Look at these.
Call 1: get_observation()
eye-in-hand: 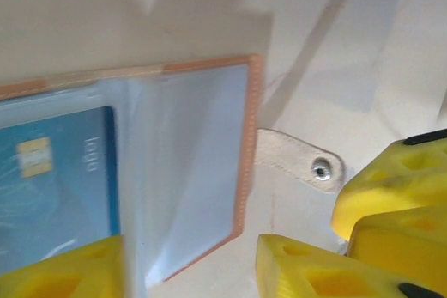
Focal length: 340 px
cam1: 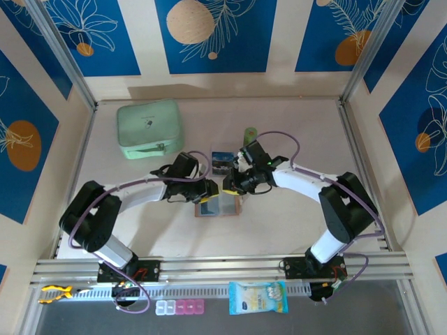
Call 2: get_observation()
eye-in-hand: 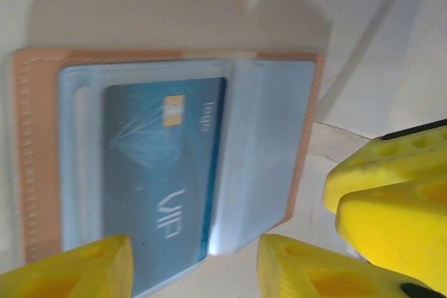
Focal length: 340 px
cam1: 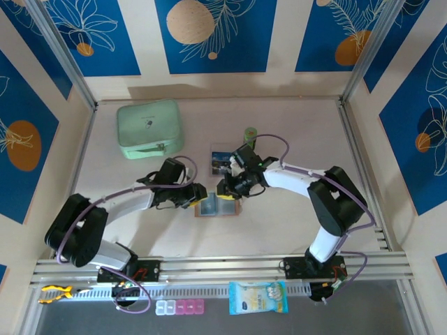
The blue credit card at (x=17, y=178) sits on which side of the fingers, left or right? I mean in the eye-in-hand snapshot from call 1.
left

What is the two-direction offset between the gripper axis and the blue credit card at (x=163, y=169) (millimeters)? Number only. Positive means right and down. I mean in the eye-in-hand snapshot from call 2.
[-11, -3]

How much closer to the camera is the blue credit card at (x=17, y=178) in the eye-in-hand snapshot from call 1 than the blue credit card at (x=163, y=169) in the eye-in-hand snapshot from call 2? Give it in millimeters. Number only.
31

